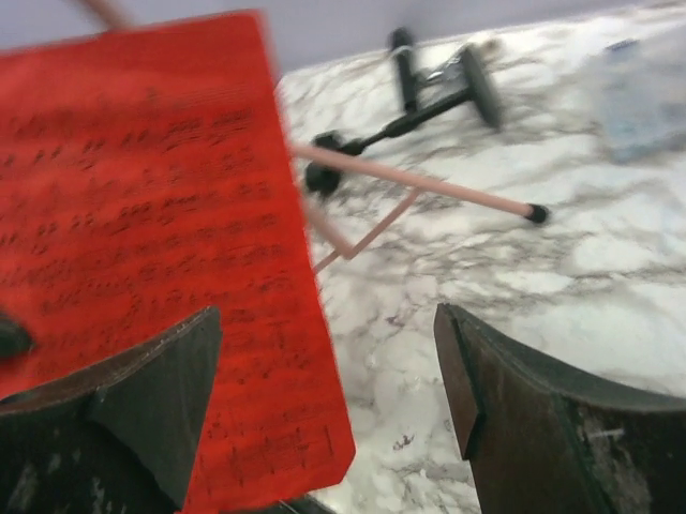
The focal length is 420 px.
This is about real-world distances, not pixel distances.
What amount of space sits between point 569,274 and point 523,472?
388 millimetres

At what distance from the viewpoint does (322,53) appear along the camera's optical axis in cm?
88.6

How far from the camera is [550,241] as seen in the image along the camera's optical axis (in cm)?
44.5

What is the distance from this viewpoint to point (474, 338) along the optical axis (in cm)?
11.0

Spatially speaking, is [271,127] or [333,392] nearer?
[271,127]

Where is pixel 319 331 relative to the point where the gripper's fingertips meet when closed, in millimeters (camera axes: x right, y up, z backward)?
(-10, -23, -104)

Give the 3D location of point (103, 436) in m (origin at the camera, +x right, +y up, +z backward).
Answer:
(-0.046, -0.033, -0.078)

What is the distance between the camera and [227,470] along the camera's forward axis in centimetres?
26.3

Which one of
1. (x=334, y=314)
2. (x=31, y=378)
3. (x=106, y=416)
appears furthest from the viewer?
(x=334, y=314)

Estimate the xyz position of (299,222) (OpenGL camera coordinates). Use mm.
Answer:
(-26, 21, -230)

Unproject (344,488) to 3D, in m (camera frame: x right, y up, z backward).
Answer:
(-0.002, -0.235, -0.429)

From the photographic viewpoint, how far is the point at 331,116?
0.777 meters

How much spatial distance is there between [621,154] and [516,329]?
22.6 centimetres

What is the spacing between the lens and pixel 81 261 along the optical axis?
0.725 ft

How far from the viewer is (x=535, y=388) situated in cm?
7.5

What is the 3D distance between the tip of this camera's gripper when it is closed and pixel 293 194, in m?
0.098

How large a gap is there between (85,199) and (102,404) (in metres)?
0.175

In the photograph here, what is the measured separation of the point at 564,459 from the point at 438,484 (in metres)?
0.371

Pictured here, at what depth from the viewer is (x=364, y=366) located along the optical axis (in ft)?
1.596

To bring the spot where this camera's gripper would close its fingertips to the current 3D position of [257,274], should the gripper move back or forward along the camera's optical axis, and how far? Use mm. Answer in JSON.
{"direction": "forward", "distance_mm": 87}

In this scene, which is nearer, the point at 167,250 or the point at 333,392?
the point at 167,250

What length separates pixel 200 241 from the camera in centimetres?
22.8

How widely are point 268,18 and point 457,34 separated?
0.405 metres

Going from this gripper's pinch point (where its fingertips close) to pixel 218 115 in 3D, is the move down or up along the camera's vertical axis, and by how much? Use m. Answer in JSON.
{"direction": "up", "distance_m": 0.094}

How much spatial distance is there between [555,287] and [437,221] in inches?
6.61

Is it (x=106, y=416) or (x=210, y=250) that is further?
(x=210, y=250)

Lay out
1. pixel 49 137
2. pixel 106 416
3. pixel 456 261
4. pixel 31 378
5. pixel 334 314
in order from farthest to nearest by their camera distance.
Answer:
1. pixel 334 314
2. pixel 456 261
3. pixel 31 378
4. pixel 49 137
5. pixel 106 416
